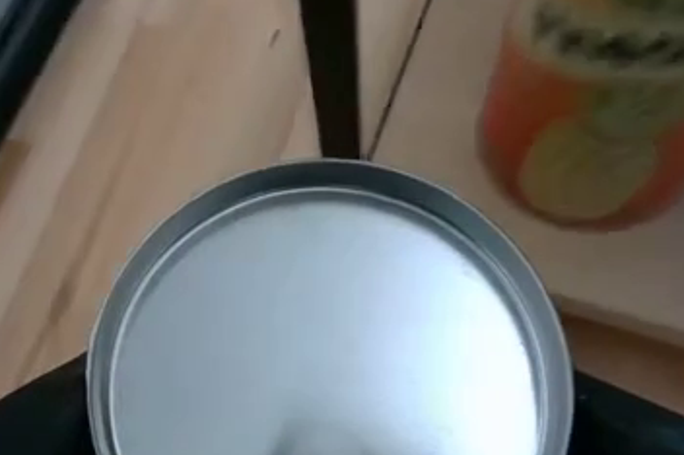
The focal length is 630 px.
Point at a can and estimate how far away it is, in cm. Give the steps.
Pixel: (323, 384)
Edges: (88, 389), (572, 389)
Apparent size = 572 - 88 = 484 px
Real size ≈ 6.7 cm
Depth = focal length * real size / apparent size = 630 * 6.7 / 484 = 8.7 cm
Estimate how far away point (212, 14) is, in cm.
28.3
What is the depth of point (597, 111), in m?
0.143
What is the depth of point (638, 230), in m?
0.187
